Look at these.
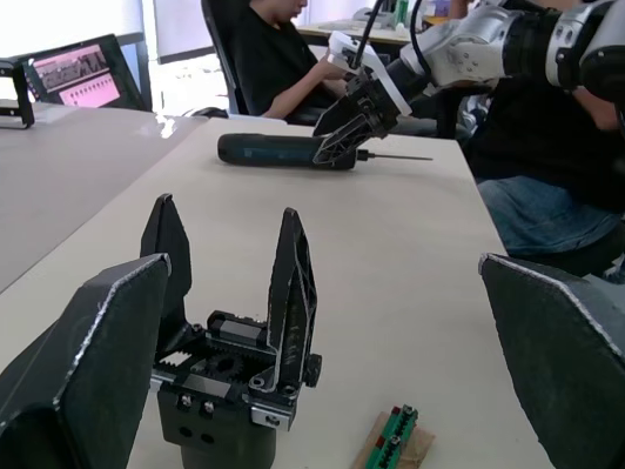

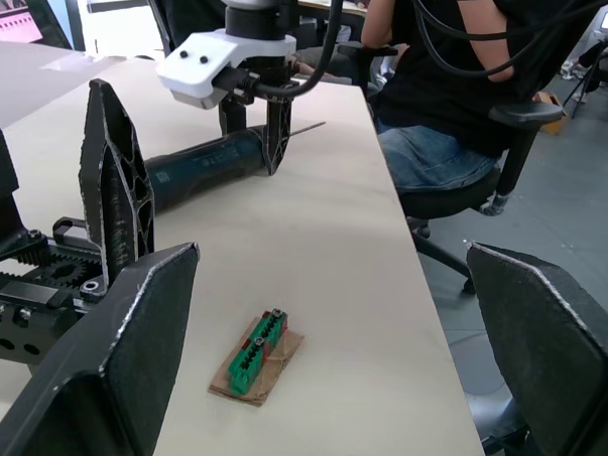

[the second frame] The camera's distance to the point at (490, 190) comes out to 101.0 cm.
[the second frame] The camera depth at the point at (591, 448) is 6.2 cm.
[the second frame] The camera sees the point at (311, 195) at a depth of 35.6 cm.
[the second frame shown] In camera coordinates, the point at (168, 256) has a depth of 8.5 cm.
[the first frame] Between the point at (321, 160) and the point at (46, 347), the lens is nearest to the point at (46, 347).
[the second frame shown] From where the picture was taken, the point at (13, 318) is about 13.7 cm away.
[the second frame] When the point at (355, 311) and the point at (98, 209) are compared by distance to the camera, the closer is the point at (98, 209).
